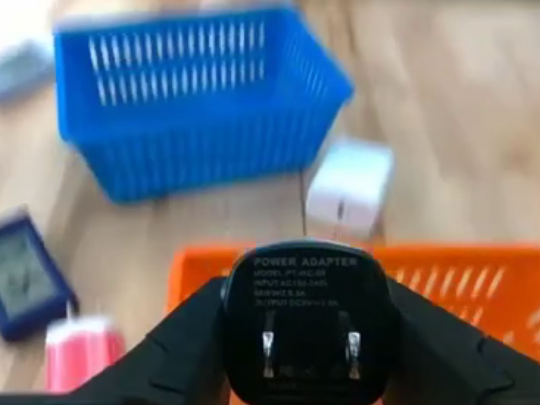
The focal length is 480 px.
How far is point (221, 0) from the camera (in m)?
0.449
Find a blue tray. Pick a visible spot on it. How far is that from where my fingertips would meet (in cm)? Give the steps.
Where the fingertips would meet: pixel (304, 294), depth ≈ 11.0 cm
Blue tray: pixel (190, 96), depth ≈ 33.8 cm
Forward = object depth - fingertip depth = 33.8 - 11.0 = 22.8 cm
Right of the fingertips ≈ -6.0 cm
Down from the fingertips ≈ -10.0 cm
Straight-line distance = √(forward² + right² + down²) = √(22.8² + (-6.0)² + (-10.0)²) = 25.6 cm
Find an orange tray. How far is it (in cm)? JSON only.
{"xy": [521, 308], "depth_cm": 18.7}
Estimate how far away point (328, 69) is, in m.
0.271
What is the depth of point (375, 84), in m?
0.364
